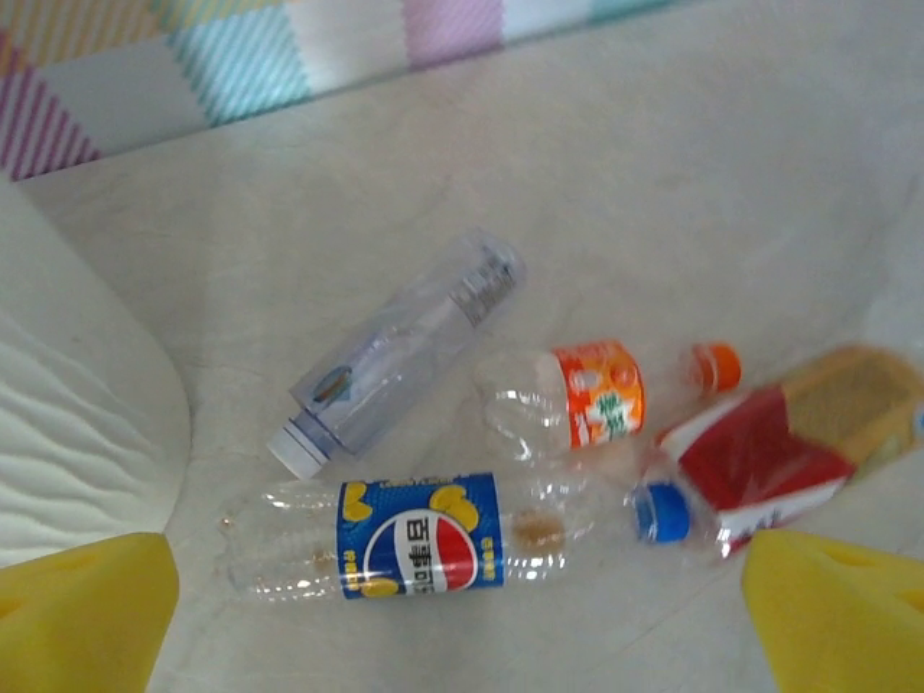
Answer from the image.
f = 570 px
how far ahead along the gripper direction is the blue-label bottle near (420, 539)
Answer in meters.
Looks like 0.129 m.
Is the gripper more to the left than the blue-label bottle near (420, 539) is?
no
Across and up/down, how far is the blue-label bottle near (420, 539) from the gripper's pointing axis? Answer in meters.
You'd move 0.016 m left and 0.122 m down.
